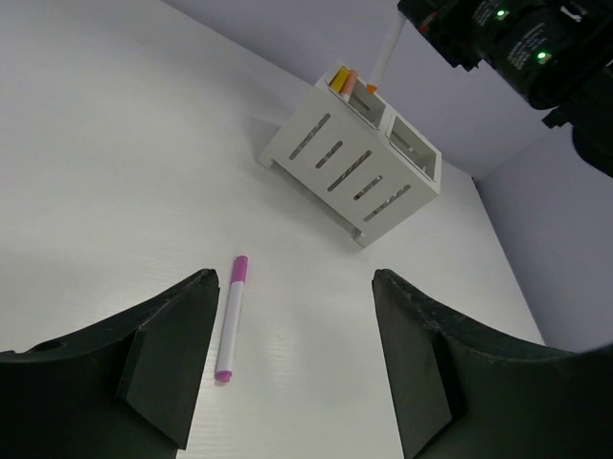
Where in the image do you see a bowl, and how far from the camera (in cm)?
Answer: not visible
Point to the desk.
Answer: (97, 143)
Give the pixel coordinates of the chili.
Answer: can't see any chili
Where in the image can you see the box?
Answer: (335, 167)
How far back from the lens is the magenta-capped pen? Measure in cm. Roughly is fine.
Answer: roughly 34 cm
